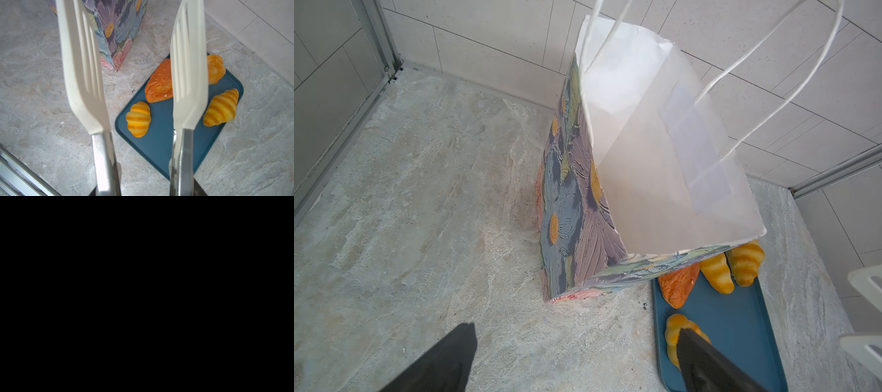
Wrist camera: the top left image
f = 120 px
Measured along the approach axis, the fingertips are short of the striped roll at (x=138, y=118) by 20cm.
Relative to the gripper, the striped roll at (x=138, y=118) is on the left.
